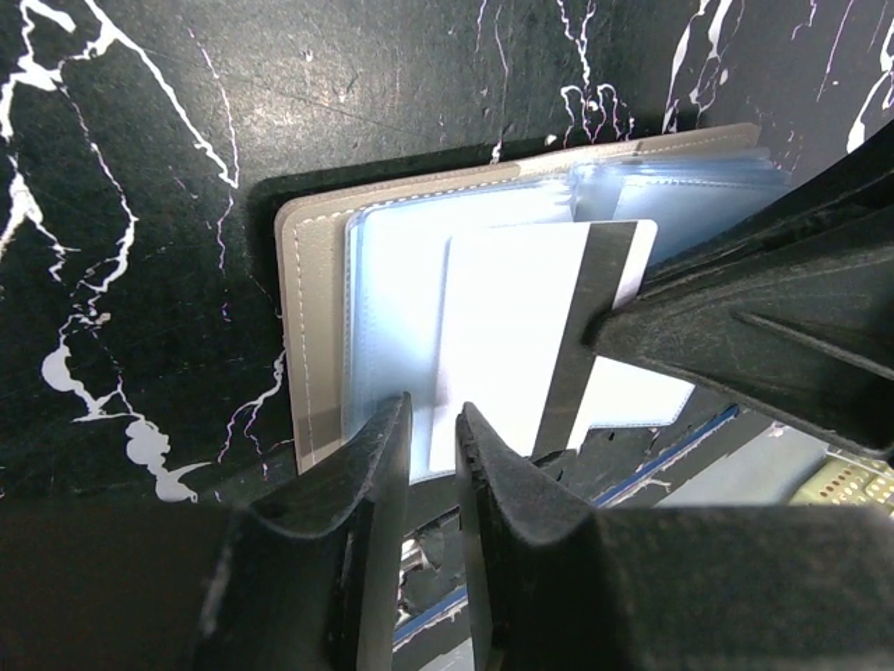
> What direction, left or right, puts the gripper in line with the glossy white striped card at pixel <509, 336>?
right
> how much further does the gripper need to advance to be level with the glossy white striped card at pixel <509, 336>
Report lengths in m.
0.014 meters
